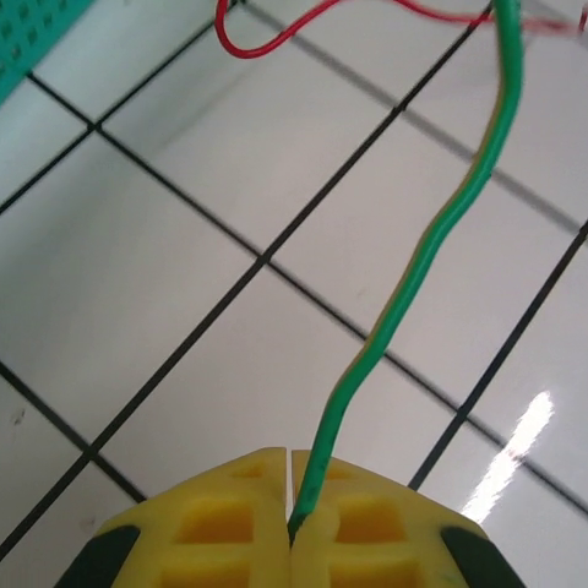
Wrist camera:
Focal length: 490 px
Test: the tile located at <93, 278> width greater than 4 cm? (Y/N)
Y
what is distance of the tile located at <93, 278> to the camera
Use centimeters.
roughly 19.7 cm
